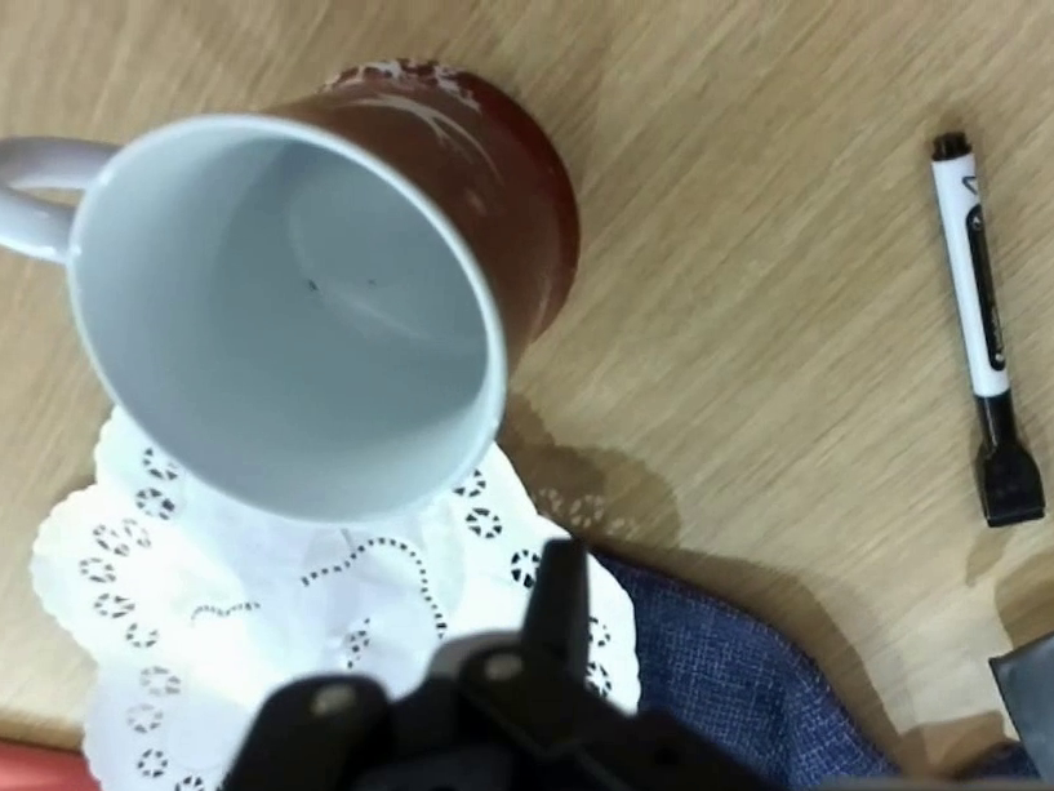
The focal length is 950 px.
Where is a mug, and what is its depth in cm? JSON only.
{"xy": [314, 247], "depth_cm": 27.8}
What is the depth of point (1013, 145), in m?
0.254
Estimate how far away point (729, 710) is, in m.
0.349
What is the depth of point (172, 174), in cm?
19.7
